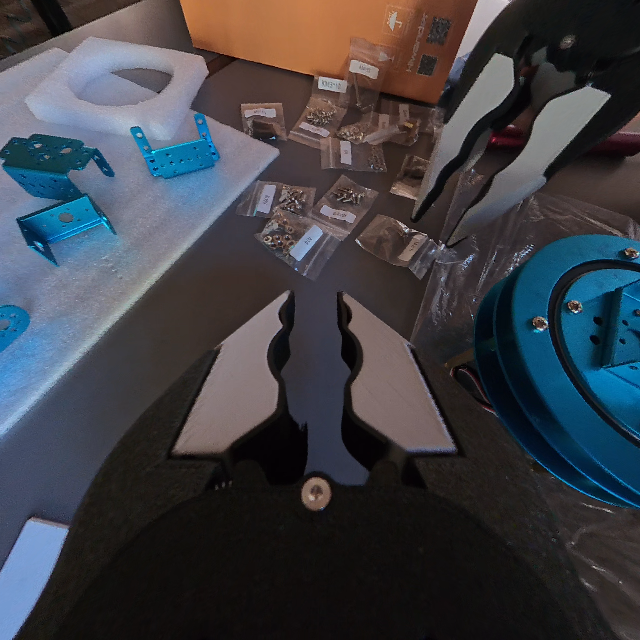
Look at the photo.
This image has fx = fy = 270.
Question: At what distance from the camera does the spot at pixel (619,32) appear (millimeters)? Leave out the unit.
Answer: 130

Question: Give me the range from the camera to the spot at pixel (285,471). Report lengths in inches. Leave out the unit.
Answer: 5.9

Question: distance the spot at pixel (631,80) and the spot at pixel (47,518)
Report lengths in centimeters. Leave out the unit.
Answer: 36.2

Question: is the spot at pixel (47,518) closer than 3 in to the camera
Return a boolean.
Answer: False

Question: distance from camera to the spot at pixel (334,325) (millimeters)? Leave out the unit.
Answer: 186

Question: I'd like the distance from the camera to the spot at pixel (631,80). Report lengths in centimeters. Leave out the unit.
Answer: 13.2

